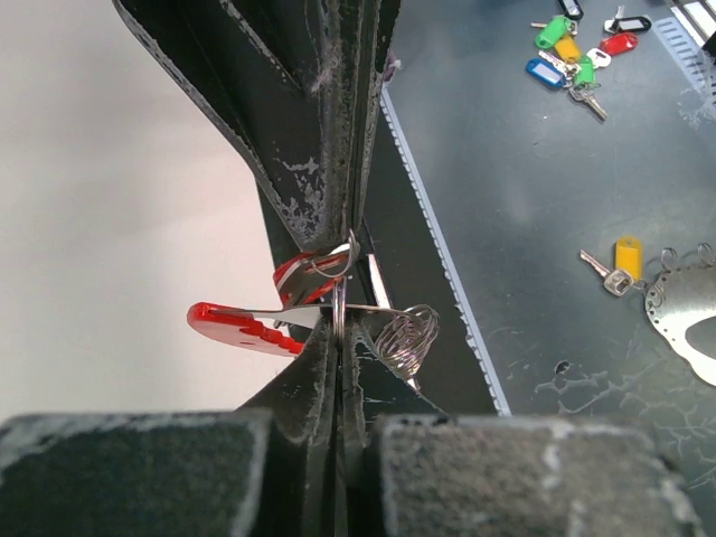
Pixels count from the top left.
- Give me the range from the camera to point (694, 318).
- 431 mm
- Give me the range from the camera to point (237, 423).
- 34 mm
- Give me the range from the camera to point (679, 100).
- 532 mm
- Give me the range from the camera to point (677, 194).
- 484 mm
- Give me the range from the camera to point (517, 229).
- 466 mm
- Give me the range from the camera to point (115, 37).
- 571 mm
